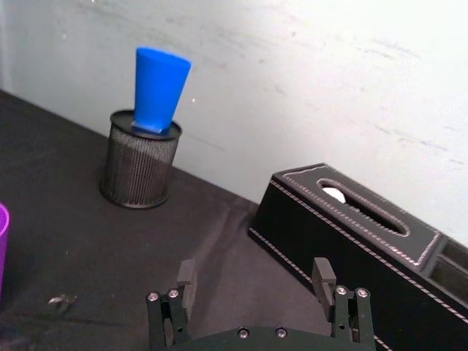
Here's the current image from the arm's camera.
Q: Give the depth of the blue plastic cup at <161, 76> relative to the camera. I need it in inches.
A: 12.2 inches
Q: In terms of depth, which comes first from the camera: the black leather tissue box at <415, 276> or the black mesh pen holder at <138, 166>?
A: the black leather tissue box
